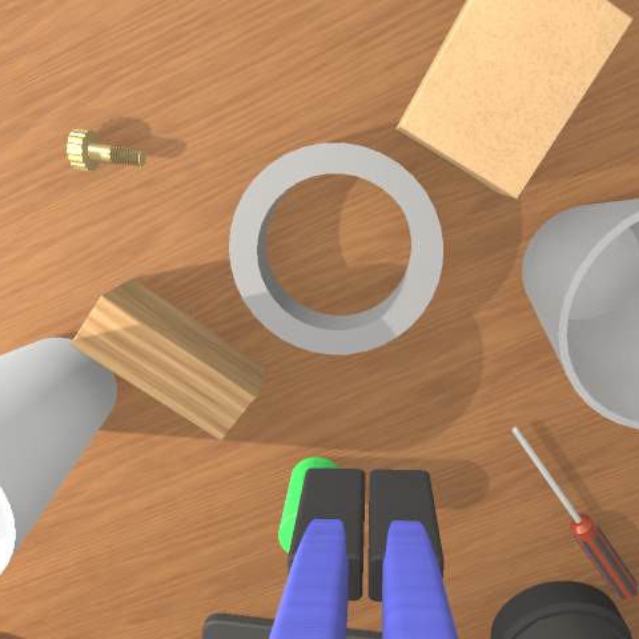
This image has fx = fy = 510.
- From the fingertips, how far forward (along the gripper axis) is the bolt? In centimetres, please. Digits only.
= 17
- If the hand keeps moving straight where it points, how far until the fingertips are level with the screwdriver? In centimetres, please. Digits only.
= 17
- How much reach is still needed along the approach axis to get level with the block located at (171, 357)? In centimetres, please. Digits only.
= 15
